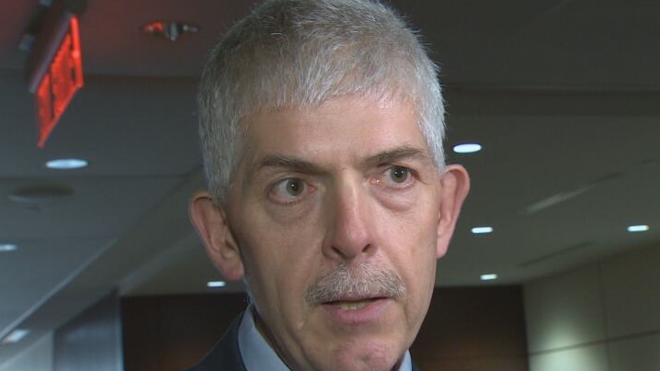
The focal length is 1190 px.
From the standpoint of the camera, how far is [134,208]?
25.4 ft

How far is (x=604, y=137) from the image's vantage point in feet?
20.4

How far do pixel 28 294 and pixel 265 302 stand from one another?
35.6 feet

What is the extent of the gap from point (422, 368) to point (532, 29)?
322 inches

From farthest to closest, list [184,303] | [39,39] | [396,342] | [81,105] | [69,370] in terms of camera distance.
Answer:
[69,370] → [184,303] → [81,105] → [39,39] → [396,342]

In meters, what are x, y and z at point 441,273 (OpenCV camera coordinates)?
(1.07, 0.84, 11.51)

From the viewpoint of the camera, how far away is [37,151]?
19.2ft

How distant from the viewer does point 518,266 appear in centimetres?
1125

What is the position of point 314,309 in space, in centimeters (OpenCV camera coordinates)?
(-1, 10, 96)

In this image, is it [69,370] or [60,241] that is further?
[69,370]

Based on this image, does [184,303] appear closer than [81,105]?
No

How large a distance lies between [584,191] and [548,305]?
456 cm

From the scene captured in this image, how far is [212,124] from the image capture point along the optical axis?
104cm

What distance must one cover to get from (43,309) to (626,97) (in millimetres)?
8651

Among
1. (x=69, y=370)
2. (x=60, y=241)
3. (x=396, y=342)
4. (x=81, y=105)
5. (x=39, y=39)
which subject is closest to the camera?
(x=396, y=342)

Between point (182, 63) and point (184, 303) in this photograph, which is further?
point (184, 303)

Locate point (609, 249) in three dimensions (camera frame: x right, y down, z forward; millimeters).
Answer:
(2405, 549, 10282)

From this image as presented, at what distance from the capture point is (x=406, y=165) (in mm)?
989

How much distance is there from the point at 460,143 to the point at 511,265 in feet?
17.1

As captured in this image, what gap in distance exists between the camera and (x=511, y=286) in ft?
41.8

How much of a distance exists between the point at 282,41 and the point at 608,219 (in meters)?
8.14

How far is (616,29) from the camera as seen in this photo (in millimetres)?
4435

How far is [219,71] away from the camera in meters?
1.04
